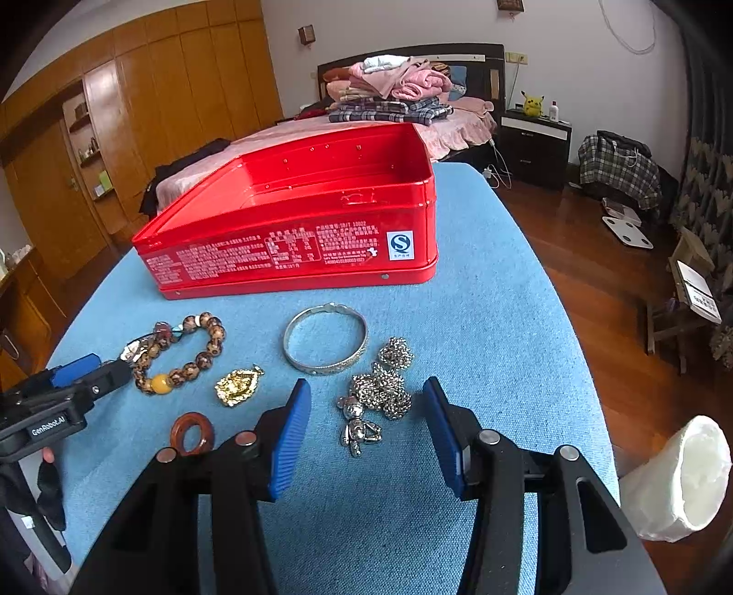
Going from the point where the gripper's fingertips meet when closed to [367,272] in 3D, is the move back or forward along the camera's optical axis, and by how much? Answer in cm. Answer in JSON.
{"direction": "forward", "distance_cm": 4.6}

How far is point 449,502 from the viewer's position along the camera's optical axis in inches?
3.50

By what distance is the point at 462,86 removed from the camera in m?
1.503

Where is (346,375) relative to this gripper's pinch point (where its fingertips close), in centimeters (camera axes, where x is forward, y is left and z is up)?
(1.1, 1.1, 0.4)

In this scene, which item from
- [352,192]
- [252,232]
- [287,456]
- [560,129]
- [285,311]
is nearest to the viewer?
[287,456]

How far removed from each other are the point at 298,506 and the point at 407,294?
135 millimetres

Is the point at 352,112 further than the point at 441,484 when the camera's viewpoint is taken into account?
Yes

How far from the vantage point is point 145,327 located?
0.195 metres

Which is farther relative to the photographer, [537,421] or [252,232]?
[252,232]

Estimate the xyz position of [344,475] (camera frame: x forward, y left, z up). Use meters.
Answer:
(0.104, 0.009, -0.069)

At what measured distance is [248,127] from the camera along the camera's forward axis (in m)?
2.732

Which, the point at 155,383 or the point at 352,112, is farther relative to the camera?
the point at 352,112

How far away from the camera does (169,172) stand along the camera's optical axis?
1268 millimetres

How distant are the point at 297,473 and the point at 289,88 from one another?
3.920 meters

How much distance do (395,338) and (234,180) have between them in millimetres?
325

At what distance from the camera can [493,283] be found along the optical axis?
0.171m

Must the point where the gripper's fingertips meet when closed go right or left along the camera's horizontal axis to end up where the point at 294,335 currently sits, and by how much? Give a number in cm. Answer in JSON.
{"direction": "left", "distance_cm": 4.4}

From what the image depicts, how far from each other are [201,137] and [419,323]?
350.1cm

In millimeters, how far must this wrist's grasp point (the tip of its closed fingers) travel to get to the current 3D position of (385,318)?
49

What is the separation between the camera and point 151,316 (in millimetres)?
204

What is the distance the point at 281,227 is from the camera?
0.157 meters

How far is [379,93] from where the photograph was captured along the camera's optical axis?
101.4 centimetres

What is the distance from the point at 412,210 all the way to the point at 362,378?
0.091 m

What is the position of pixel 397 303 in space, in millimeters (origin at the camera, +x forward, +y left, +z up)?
(171, -19, 5)

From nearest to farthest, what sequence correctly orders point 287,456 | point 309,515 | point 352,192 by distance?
point 287,456
point 309,515
point 352,192

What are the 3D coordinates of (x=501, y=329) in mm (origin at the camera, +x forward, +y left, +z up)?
(145, -76, -10)

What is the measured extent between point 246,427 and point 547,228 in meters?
1.468
